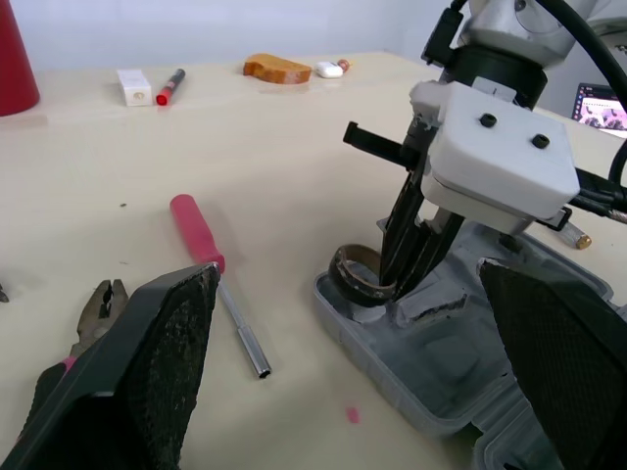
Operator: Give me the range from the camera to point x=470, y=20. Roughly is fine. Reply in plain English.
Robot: Point x=470, y=20 sits about 17 cm away.
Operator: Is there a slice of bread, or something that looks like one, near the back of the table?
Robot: Yes, something that looks like a slice of bread lies near the back of the table.
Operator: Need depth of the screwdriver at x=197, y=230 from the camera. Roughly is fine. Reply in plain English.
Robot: 27 cm, roughly.
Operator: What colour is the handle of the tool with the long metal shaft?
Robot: The handle is pinkish red.
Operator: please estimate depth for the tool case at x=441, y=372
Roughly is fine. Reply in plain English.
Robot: Estimated at 22 cm.
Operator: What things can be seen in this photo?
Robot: There is a table with a screwdriver, pliers, a marker, a small white box, a bread-like slice, a plastic case and a ring-shaped roll, along with a robot arm, dark gripper fingers and part of a screen.
